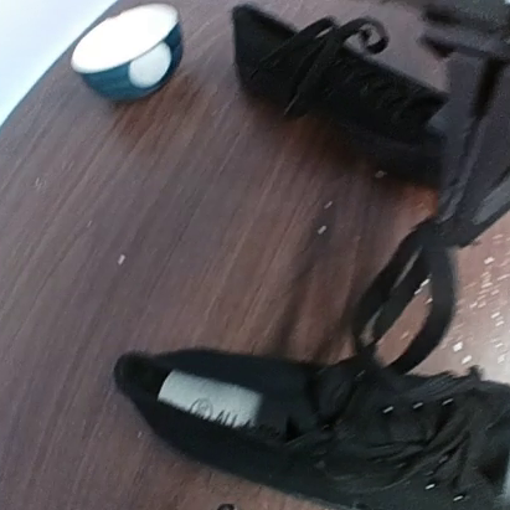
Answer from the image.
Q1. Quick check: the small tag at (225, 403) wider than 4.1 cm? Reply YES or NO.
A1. NO.

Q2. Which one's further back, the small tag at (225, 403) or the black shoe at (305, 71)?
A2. The black shoe.

